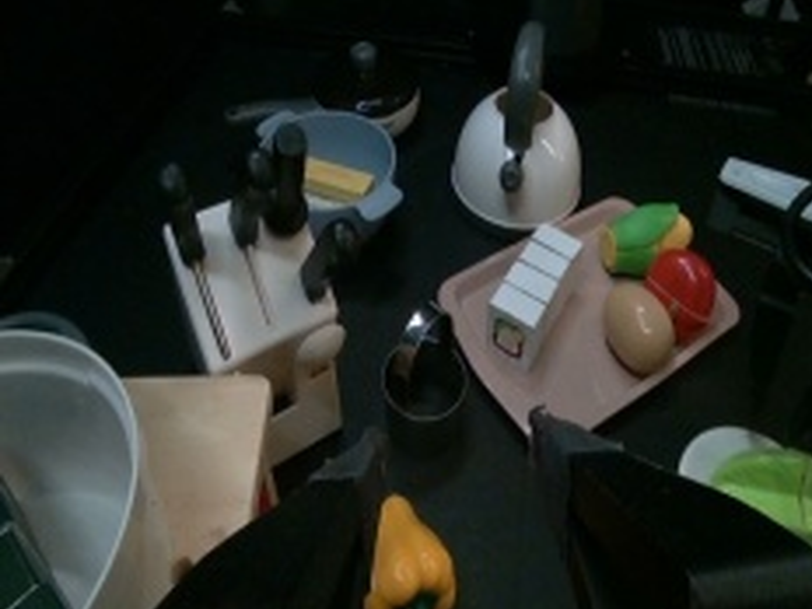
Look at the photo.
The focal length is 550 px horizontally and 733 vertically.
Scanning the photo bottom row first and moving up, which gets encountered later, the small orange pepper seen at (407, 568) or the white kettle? the white kettle
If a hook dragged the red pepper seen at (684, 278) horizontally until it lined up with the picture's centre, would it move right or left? left
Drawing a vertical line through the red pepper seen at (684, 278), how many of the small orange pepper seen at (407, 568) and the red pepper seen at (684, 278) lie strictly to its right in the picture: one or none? none
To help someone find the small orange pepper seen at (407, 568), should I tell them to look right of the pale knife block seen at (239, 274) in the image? yes
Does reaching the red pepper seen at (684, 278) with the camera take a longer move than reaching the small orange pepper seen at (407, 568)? yes
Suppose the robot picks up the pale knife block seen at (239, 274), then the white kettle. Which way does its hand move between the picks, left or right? right
